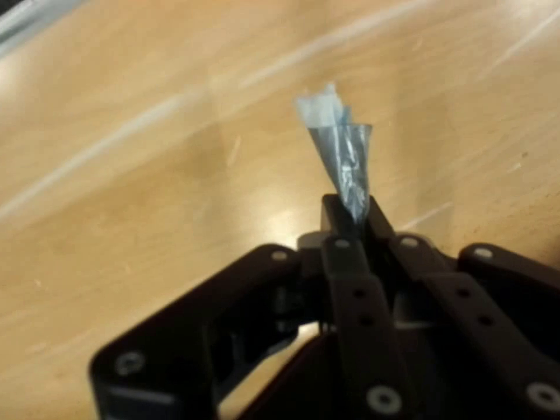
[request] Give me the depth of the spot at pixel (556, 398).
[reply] about 6.8 cm
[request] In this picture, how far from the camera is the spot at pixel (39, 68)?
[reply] about 22.2 cm
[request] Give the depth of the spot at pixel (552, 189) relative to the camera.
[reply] about 27.4 cm
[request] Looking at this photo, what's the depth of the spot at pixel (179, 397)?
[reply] about 8.5 cm
